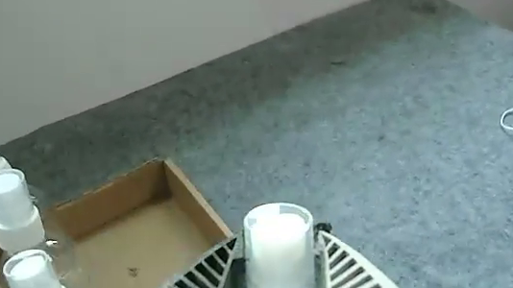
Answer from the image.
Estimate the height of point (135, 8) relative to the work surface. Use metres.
approx. 0.087 m

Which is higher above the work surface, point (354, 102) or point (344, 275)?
point (344, 275)

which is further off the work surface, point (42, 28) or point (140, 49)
point (42, 28)

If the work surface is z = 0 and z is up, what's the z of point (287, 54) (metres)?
approx. 0.000 m

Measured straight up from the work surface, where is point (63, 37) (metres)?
approx. 0.081 m

